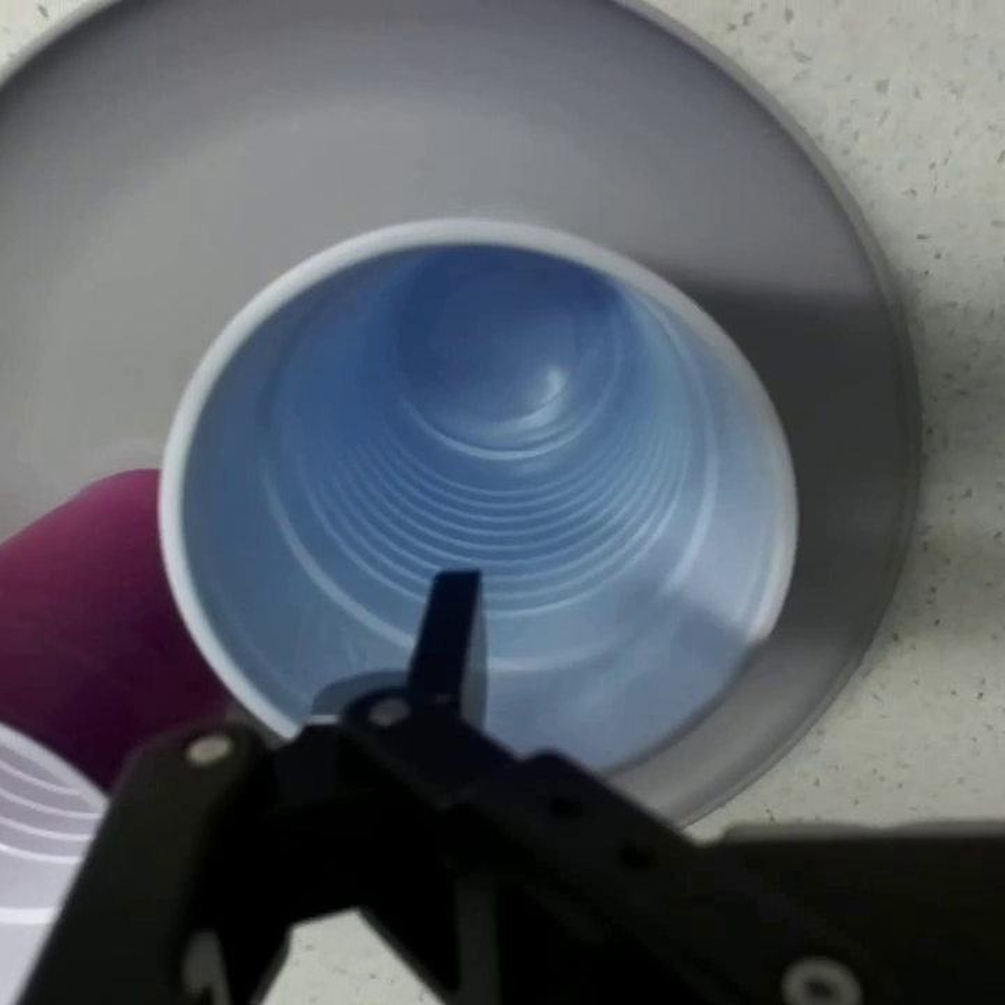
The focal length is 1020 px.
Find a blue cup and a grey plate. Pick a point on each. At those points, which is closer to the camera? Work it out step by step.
Blue cup: at (475, 402), depth ≈ 26.5 cm
Grey plate: at (207, 134), depth ≈ 23.6 cm
Comparison: 23.6 < 26.5
Answer: grey plate
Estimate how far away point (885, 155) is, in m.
0.245
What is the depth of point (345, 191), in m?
0.243
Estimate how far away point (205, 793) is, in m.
0.098
